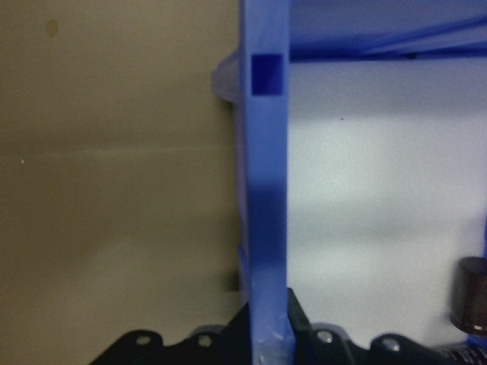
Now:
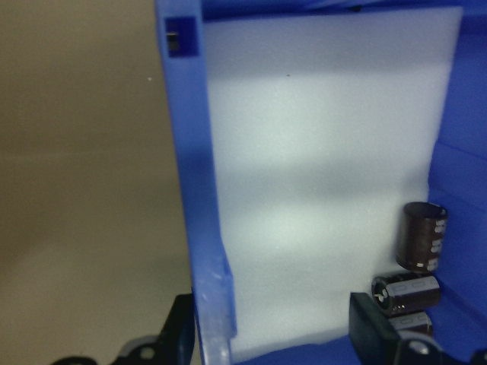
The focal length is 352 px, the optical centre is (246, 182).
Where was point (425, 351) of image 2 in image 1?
on the gripper
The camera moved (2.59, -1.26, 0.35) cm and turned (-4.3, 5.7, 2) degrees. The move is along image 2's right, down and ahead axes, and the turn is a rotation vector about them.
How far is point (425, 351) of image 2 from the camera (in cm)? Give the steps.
Same point in image 1: it moves with the camera, so can't triangulate
Depth ≈ 10.5 cm
